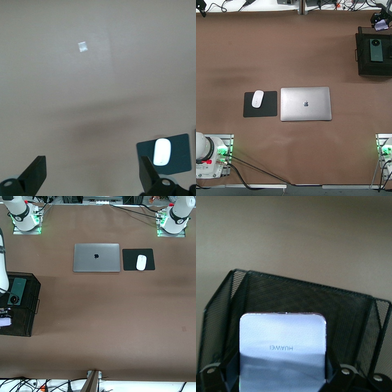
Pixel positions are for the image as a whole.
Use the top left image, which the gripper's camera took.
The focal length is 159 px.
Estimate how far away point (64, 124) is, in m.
0.583
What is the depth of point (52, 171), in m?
0.618
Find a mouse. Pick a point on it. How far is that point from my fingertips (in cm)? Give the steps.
Where the fingertips would meet: pixel (92, 159), depth ≈ 16.4 cm
Mouse: pixel (161, 151), depth ≈ 59.4 cm
Forward = object depth - fingertip depth = 59.4 - 16.4 = 43.0 cm
Right of the fingertips ≈ 23.3 cm
Down from the fingertips ≈ 13.2 cm
Distance = √(forward² + right² + down²) = √(43.0² + 23.3² + 13.2²) = 50.7 cm
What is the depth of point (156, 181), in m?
0.108
